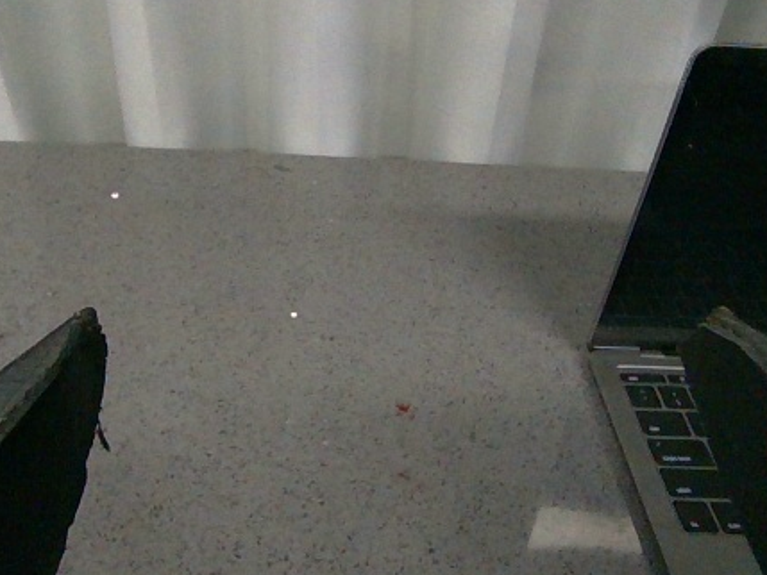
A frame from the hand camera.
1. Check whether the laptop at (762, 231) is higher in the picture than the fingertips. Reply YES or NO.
YES
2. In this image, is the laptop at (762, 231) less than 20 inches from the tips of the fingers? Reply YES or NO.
YES
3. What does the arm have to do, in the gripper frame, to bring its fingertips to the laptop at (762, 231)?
8.7 inches right, 5.5 inches down, 9.3 inches forward
